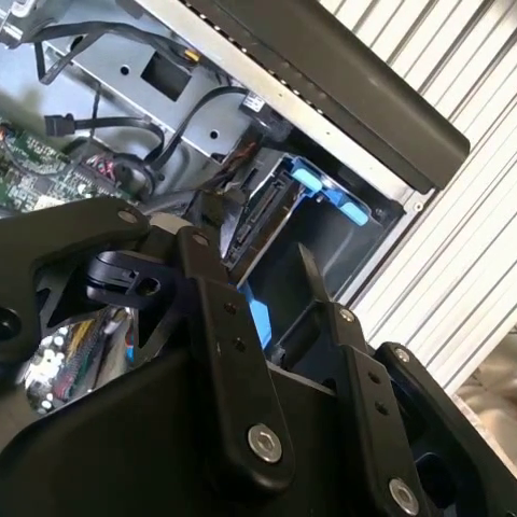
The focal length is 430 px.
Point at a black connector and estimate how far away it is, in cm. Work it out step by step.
Pixel: (58, 126)
Endpoints: (46, 126), (76, 124)
Size in pixels = √((76 - 46)² + (126 - 124)²) = 30 px
Actual size ≈ 1.9 cm
Distance = focal length × actual size / size in pixels = 430 × 1.9 / 30 = 27.2 cm
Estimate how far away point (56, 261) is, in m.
0.08
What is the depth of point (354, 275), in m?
0.23
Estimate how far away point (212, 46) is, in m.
0.18
